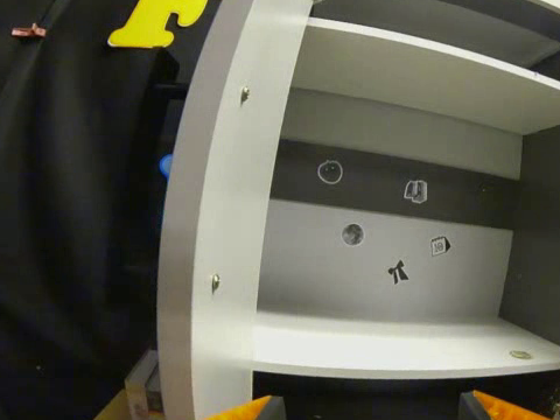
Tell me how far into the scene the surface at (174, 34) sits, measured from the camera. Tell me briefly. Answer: Looks like 0.809 m.
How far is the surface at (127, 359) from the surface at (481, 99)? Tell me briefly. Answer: They're about 0.955 m apart.
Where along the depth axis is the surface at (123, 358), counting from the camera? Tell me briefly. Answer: Close to 0.773 m.
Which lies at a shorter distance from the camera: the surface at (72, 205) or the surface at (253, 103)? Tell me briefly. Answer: The closer one is the surface at (253, 103).
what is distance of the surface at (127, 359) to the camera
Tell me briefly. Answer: I'd estimate 0.774 m.
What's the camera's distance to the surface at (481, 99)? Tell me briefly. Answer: Somewhere near 0.520 m.
